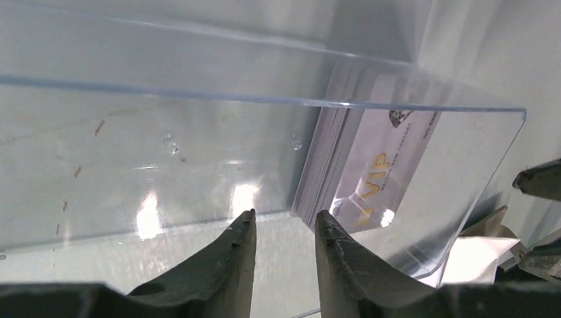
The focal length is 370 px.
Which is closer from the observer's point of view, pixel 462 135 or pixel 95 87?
pixel 95 87

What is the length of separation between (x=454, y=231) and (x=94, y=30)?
32.5 cm

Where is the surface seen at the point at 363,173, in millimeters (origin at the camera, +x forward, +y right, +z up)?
(206, 47, -8)

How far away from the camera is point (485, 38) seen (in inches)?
8.41

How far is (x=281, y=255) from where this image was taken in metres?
0.222

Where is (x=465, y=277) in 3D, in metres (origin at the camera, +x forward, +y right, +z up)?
(0.391, 0.201, -0.129)

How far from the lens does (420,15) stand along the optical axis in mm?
179

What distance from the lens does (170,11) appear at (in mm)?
124

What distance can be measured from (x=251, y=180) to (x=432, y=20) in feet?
0.398

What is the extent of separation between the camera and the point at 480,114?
0.254 m

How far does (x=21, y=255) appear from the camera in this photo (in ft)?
0.463

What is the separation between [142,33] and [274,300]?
186mm

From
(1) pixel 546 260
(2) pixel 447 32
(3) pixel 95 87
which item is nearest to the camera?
(3) pixel 95 87

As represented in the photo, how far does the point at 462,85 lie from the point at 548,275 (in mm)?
117

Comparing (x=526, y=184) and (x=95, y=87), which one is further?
(x=526, y=184)

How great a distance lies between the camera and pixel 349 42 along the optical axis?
0.167m

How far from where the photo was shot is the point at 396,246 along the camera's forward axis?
291mm

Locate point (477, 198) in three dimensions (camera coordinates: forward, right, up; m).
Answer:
(0.319, 0.174, -0.035)

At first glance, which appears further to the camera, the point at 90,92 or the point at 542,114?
the point at 542,114

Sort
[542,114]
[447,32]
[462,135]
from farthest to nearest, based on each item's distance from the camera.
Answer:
[542,114] → [462,135] → [447,32]

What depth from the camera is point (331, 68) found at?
0.169m

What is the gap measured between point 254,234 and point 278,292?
0.128 metres

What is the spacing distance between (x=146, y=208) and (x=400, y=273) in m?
0.113
